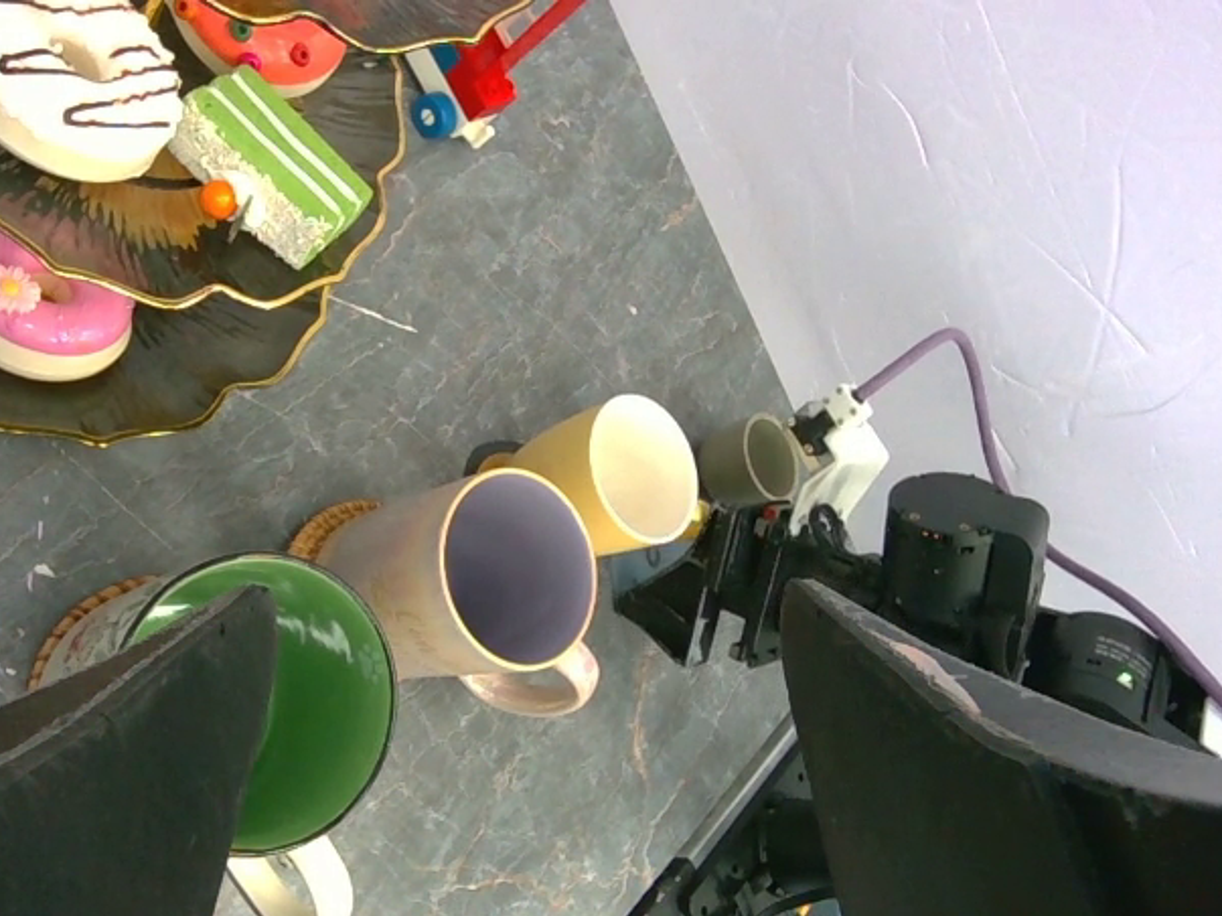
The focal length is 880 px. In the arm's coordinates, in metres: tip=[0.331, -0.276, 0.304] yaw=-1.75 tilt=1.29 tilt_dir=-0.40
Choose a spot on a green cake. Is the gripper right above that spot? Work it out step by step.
Green cake: at (272, 165)
Going straight down, the gripper lands at: (95, 713)
Gap right in the image ≈ -0.004 m
Gap up in the image ≈ 0.175 m
Image right, in the arm's axes = (cos(yaw), sin(yaw)) = (cos(-1.75), sin(-1.75)) = (-0.178, -0.984)
Image up, in the arm's axes = (-sin(yaw), cos(yaw)) = (0.984, -0.178)
Move = gap right · image right + gap up · image up = -0.004 · (-0.178, -0.984) + 0.175 · (0.984, -0.178) = (0.173, -0.027) m
Target = tip + move = (0.331, -0.276) + (0.173, -0.027) = (0.504, -0.303) m
Distance to move = √(0.173² + (-0.027)²) = 0.175 m
Lined up (within 0.02 m)? 0.175 ≥ 0.02, so no
